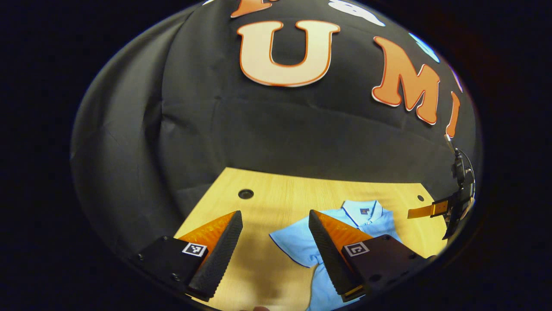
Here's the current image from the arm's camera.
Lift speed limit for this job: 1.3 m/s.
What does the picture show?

A two-fingered gripper is over a light wooden table with a light blue collared shirt on it, in front of a dark cloth backdrop with large letters.

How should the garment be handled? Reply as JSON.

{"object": "light blue shirt", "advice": "Pinch the fabric gently and move it slowly so it doesn't snag or wrinkle."}

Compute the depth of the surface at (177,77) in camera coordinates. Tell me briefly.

I'd say 28.1 cm.

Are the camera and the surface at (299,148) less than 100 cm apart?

yes

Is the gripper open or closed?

The gripper is open.

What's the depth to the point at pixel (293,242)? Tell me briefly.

Its depth is about 29.3 cm.

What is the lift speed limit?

The lift speed limit is 1.3 m/s.

